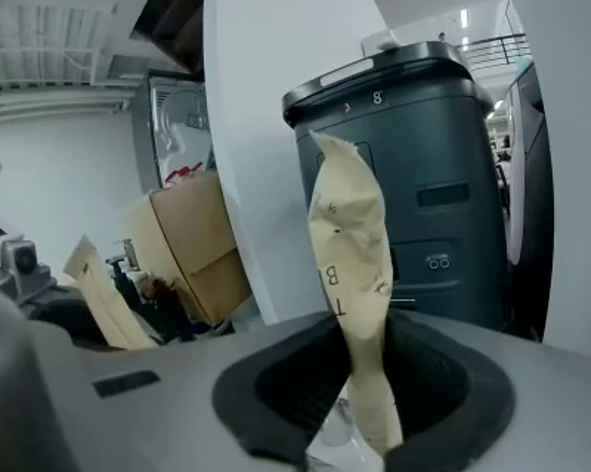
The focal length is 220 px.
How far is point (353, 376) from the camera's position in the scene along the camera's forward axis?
0.106 meters

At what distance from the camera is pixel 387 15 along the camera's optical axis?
3.240 m

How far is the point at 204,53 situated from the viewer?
2.064 feet

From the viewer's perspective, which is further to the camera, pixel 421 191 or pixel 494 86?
pixel 494 86

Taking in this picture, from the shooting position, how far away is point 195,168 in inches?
45.18

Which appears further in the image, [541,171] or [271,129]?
[271,129]

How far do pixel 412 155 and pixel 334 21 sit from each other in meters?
1.399

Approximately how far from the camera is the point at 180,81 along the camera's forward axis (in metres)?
1.299

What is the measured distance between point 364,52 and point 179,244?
1829 millimetres

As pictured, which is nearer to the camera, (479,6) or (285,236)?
(285,236)

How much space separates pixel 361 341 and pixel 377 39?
202.4 centimetres

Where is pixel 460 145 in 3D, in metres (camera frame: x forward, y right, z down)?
(0.346, 0.331, -0.185)

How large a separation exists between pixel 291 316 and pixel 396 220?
0.566 metres

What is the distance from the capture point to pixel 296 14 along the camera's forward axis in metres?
0.807

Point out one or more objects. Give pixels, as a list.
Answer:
- toothbrush (347, 264)

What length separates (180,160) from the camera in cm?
134.6

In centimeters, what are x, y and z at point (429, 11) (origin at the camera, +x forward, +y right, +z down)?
(276.2, 255.2, -498.8)

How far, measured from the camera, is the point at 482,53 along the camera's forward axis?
2.621m
